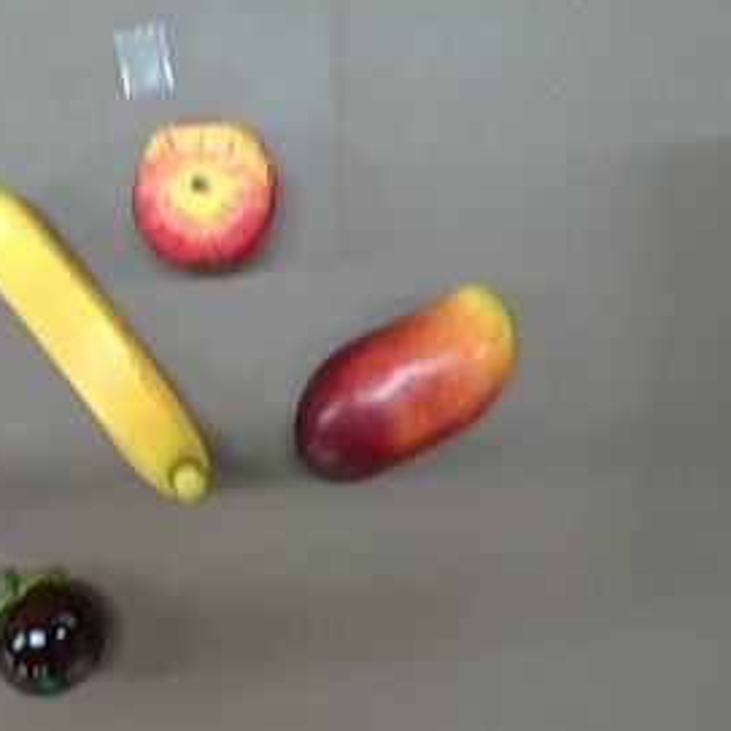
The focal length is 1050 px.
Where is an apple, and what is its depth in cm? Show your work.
Location: (203, 176)
Opposite edges: (205, 122), (205, 268)
Apparent size = 268 - 122 = 146 px
True size ≈ 6.3 cm
Depth = focal length · true size / apparent size = 1050 · 6.3 / 146 = 45.3 cm
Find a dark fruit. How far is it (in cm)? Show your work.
Location: (47, 621)
Opposite edges: (48, 570), (48, 694)
Apparent size = 694 - 570 = 124 px
True size ≈ 6.6 cm
Depth = focal length · true size / apparent size = 1050 · 6.6 / 124 = 55.9 cm
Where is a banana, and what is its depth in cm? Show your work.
Location: (41, 284)
Opposite edges: (53, 354), (115, 307)
Apparent size = √((115 - 53)² + (354 - 307)²) = 78 px
True size ≈ 3.9 cm
Depth = focal length · true size / apparent size = 1050 · 3.9 / 78 = 52.5 cm
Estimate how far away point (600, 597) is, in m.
0.574
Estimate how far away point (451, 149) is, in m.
0.518
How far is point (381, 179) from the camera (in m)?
0.522
